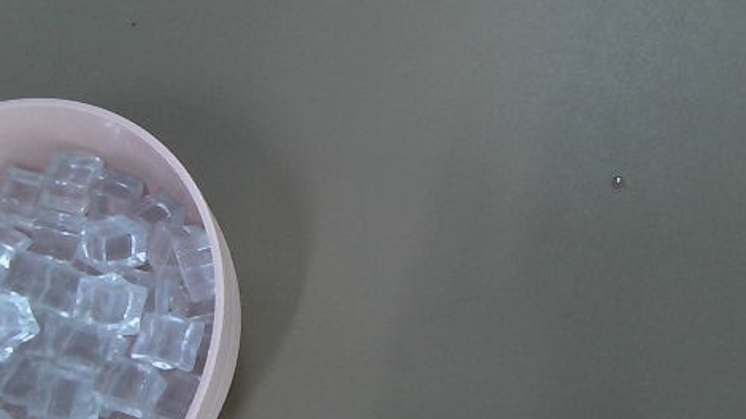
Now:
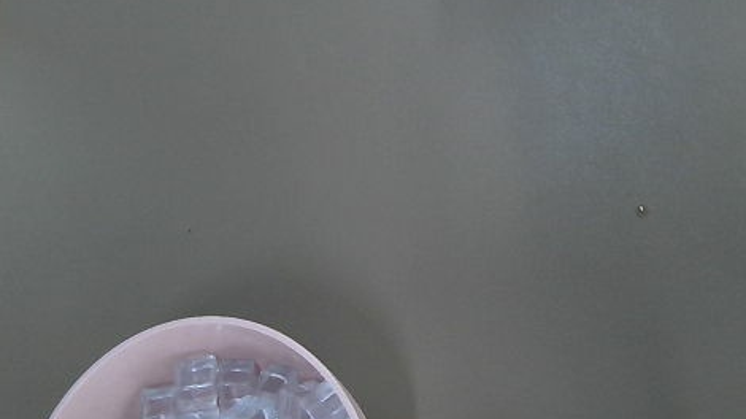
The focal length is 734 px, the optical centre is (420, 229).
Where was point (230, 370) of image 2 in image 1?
[115, 182]
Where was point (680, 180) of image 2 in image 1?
[670, 165]
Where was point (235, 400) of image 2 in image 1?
[108, 216]
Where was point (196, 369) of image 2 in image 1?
[76, 165]
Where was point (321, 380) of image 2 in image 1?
[202, 227]
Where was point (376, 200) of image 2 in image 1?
[344, 66]
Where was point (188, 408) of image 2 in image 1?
[51, 205]
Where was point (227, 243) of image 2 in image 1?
[168, 51]
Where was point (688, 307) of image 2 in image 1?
[623, 299]
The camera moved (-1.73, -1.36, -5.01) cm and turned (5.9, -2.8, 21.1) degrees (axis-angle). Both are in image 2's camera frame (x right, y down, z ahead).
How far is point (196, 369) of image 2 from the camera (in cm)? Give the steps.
In image 1: (76, 165)
Lens distortion: small
Corrected for the turn = (76, 165) rotated by (-5.9, 2.8, -21.1) degrees = (130, 359)
Disparity in x = 130 − 196 = -66 px
Pixels from centre = 130 − 420 = -290 px
Depth = (focal length × move right − pixels from centre × move ahead) / disparity = (734 × (-1.73) − (-290) × (-5.01)) / (-66) = (-1269.82 − 1452.9) / (-66) = -2722.72 / (-66) = 41.3 cm
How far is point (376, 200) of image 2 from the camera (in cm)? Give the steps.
In image 1: (344, 66)
Lens distortion: small
Corrected for the turn = (344, 66) rotated by (-5.9, 2.8, -21.1) degrees = (341, 174)
Disparity in x = 341 − 376 = -35 px
Pixels from centre = 341 − 420 = -79 px
Depth = (focal length × move right − pixels from centre × move ahead) / disparity = (734 × (-1.73) − (-79) × (-5.01)) / (-35) = (-1269.82 − 395.79) / (-35) = -1665.61 / (-35) = 47.6 cm
